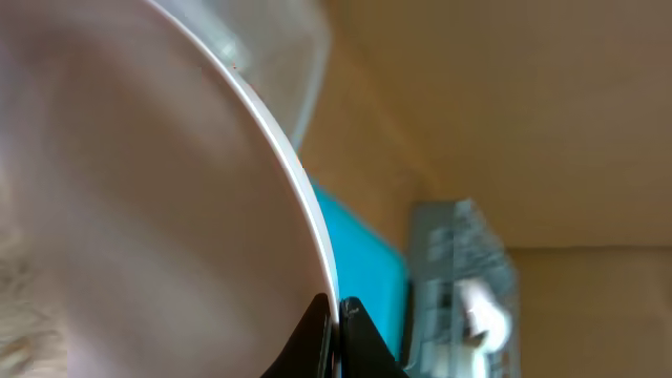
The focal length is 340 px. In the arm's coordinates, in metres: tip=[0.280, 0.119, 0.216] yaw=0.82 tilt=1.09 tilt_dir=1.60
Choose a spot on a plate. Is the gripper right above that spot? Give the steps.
Plate: pixel (148, 211)
Going straight down, the gripper lands at: (284, 305)
Offset right in the picture ≈ -0.027 m
Offset up in the picture ≈ 0.030 m
Picture right, in the arm's axes = (cos(yaw), sin(yaw)) = (cos(0.82), sin(0.82)) = (0.682, 0.731)
Picture up, in the arm's axes = (-sin(yaw), cos(yaw)) = (-0.731, 0.682)
Move = offset right · picture right + offset up · picture up = -0.027 · (0.682, 0.731) + 0.030 · (-0.731, 0.682) = (-0.040, 0.001) m
Target = tip + move = (0.280, 0.119) + (-0.040, 0.001) = (0.240, 0.120) m
Length of the move = √((-0.040)² + 0.001²) = 0.040 m
Lined up (within 0.02 m)? 0.040 ≥ 0.02, so no
